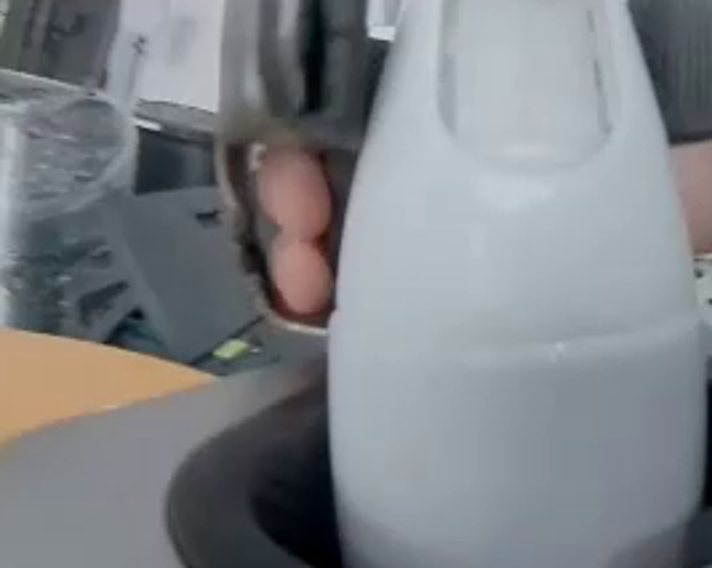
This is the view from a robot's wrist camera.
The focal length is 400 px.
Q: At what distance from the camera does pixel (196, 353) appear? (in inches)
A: 43.4 inches
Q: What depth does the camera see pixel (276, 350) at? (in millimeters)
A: 1237 millimeters
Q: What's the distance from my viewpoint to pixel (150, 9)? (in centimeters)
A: 261.4 centimeters
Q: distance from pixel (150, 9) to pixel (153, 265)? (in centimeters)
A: 260.6 centimeters
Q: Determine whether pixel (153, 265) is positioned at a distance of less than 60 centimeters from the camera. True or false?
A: false
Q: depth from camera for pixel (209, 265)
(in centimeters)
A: 128.6 centimeters
